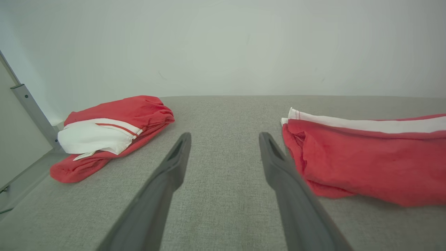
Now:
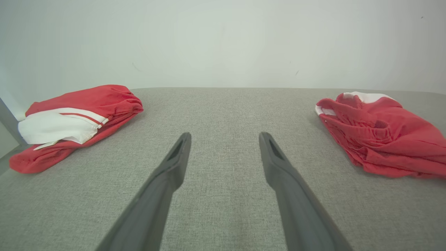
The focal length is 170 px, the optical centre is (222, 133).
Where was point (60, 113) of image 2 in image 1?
[96, 124]
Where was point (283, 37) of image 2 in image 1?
[310, 43]
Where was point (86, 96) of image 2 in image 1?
[121, 107]
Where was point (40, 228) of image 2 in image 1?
[81, 241]
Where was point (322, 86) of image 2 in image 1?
[352, 92]
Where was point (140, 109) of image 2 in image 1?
[172, 120]
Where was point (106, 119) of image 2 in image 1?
[141, 130]
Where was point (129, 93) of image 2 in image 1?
[161, 104]
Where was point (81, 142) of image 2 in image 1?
[117, 153]
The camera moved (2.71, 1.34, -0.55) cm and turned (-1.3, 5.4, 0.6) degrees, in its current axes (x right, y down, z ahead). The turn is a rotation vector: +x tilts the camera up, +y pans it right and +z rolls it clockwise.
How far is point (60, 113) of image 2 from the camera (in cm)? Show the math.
Match in image 1: (96, 124)
Lens distortion: too large to triangulate
Depth by eye ≈ 27.1 cm
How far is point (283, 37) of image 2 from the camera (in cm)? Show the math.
Match in image 1: (310, 43)
Lens distortion: small
Corrected for the turn = (310, 43) rotated by (1.3, -5.4, -0.6) degrees = (291, 41)
Shift in x = 291 - 283 = 8 px, too small to triangulate
Depth by eye ≈ 55.5 cm
